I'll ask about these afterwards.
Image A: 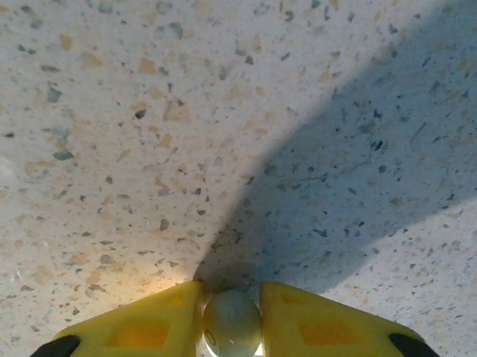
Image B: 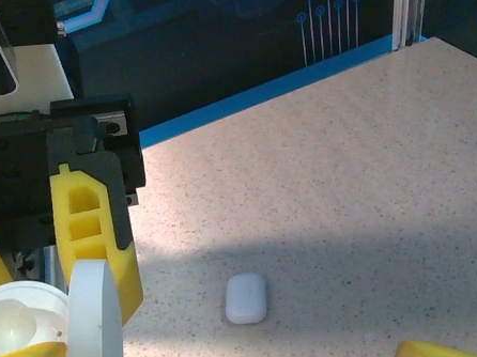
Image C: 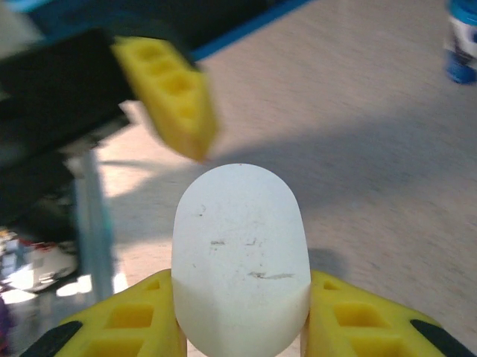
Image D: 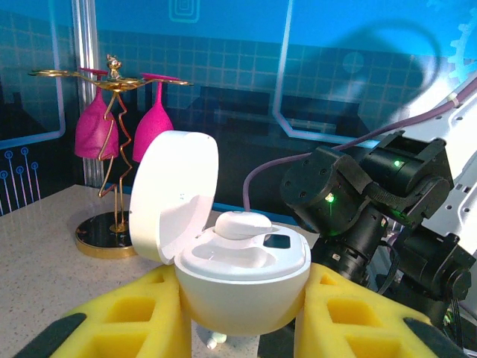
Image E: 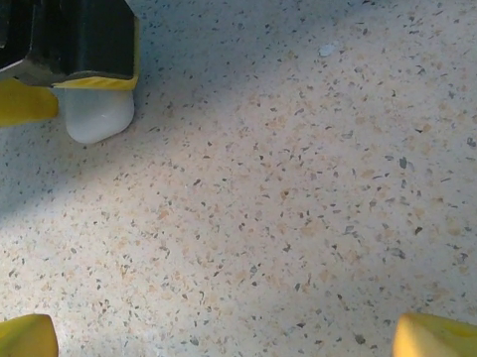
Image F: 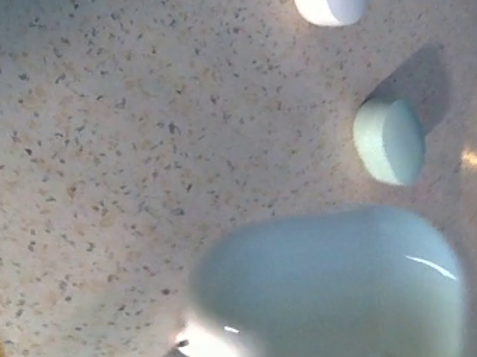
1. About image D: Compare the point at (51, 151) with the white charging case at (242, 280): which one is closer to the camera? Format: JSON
{"answer": "white charging case at (242, 280)"}
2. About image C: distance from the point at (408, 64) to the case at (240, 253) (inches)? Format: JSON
{"answer_in": 18.8}
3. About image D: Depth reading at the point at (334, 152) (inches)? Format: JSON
{"answer_in": 10.3}
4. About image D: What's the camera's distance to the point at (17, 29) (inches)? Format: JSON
{"answer_in": 22.8}
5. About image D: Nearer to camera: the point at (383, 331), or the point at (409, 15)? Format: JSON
{"answer": "point at (383, 331)"}
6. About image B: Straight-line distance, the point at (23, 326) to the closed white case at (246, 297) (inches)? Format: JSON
{"answer_in": 13.5}
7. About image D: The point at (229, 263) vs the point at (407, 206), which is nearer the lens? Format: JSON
{"answer": "point at (229, 263)"}
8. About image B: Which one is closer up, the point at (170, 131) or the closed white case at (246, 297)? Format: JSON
{"answer": "closed white case at (246, 297)"}
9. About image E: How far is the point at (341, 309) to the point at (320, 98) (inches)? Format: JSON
{"answer_in": 3.9}
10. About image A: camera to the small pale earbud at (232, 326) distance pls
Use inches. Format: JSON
{"answer_in": 3.4}
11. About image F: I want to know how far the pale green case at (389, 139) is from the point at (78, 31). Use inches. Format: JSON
{"answer_in": 7.4}
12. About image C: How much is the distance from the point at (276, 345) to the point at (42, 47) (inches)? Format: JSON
{"answer_in": 6.1}
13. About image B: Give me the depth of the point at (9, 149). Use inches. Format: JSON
{"answer_in": 6.2}
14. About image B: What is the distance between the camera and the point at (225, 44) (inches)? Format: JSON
{"answer_in": 29.8}
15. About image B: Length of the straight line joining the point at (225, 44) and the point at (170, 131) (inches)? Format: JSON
{"answer_in": 7.2}
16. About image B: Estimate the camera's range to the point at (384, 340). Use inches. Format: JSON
{"answer_in": 15.8}
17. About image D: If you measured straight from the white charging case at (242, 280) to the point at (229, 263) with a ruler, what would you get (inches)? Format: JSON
{"answer_in": 0.3}
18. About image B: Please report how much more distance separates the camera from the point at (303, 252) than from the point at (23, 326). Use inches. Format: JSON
{"answer_in": 14.9}
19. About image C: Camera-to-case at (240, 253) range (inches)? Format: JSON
{"answer_in": 3.2}
